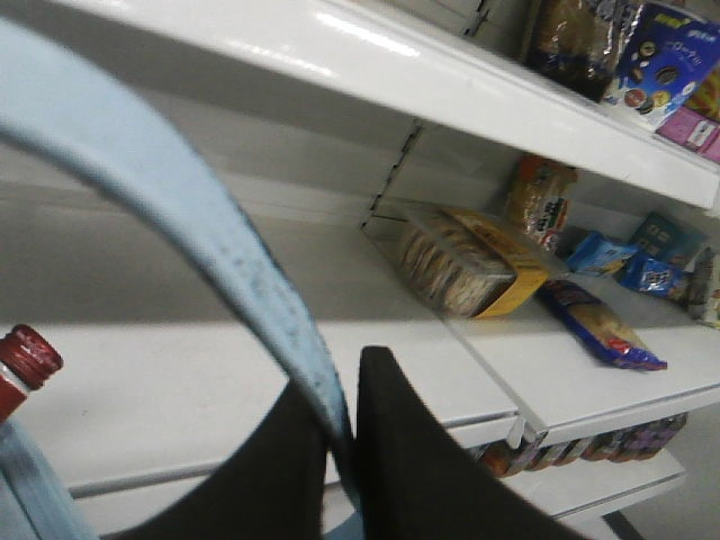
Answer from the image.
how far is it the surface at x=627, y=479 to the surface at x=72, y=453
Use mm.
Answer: 1120 millimetres
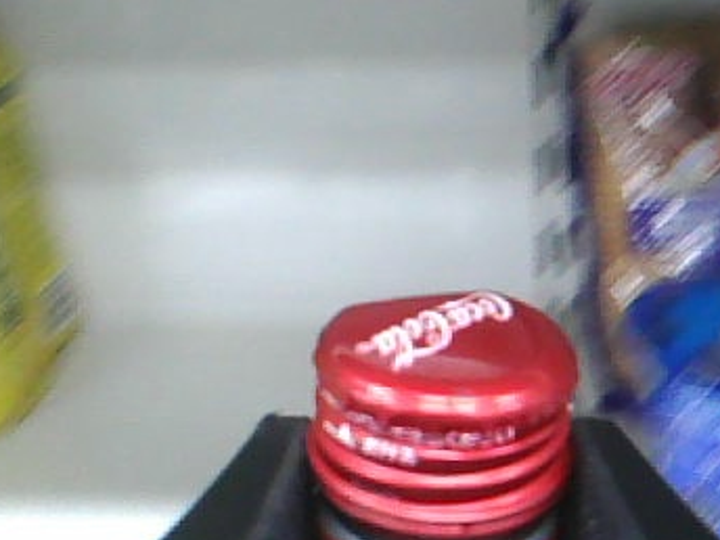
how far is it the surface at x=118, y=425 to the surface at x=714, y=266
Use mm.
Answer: 279 millimetres
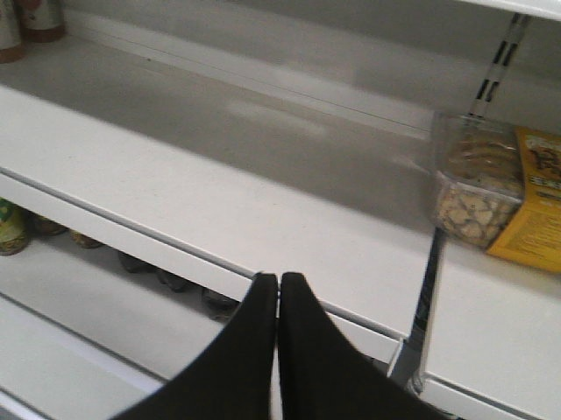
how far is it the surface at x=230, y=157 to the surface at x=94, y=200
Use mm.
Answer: 172 millimetres
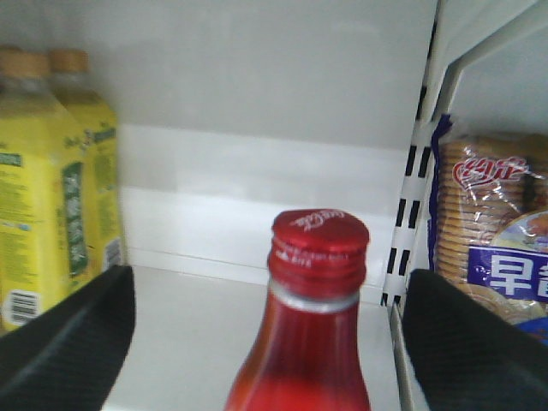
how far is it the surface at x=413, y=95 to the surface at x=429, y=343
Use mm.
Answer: 301 millimetres
